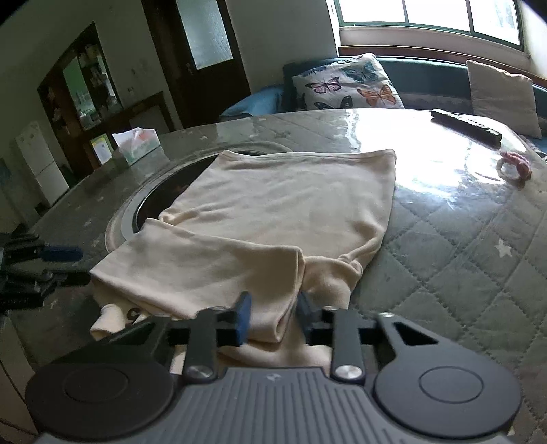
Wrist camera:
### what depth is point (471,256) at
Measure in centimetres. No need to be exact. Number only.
17

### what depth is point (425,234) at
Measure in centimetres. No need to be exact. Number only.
21

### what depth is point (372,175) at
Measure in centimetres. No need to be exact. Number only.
28

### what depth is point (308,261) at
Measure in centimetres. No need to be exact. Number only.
17

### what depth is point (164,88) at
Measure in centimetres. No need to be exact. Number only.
208

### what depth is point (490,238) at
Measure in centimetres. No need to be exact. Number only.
18

